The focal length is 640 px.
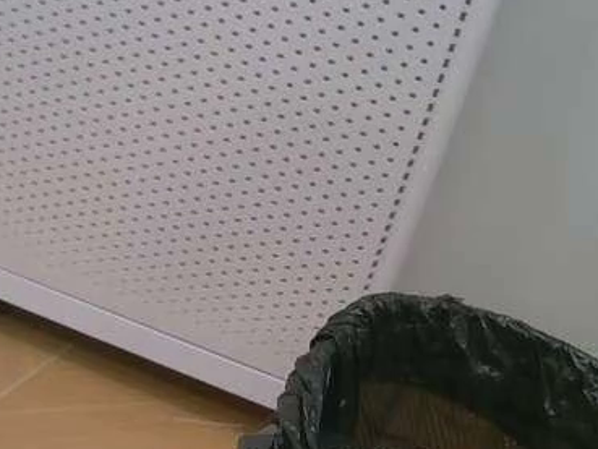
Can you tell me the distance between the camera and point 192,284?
73.4 cm

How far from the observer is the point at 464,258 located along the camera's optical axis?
114.5cm

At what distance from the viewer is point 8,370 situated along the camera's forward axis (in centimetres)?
76.3

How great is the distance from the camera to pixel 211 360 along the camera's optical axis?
74.8 centimetres

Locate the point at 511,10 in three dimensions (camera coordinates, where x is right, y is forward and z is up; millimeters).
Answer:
(323, 1039, 324)

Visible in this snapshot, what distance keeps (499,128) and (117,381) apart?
0.724 metres

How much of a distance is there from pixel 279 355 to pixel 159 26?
37.9 centimetres

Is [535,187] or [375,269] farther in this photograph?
[535,187]

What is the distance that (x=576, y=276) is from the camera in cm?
110.4

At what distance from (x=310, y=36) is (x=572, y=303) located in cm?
73.0

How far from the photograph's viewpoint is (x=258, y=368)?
0.735 m

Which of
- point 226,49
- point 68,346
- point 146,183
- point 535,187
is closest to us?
point 226,49

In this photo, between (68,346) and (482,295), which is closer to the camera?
(68,346)

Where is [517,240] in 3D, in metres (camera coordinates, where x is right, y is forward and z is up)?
(0.371, 1.115, -0.030)

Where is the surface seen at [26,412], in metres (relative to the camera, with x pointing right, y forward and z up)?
(-0.314, 0.696, -0.215)

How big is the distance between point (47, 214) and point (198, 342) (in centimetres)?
24.0

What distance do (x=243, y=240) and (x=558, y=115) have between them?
61.8 centimetres

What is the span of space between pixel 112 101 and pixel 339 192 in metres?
0.270

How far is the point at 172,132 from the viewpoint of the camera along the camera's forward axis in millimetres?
701

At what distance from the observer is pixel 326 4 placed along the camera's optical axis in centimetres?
63.6

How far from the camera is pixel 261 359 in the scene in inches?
28.79

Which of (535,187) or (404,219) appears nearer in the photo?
(404,219)

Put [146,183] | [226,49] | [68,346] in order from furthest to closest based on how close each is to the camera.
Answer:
[68,346] → [146,183] → [226,49]
